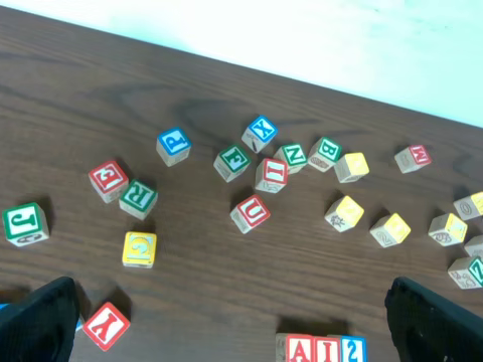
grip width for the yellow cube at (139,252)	3.0 cm
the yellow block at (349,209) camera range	40.1 cm
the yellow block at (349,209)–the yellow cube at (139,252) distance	25.2 cm
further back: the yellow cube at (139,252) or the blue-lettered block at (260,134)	the blue-lettered block
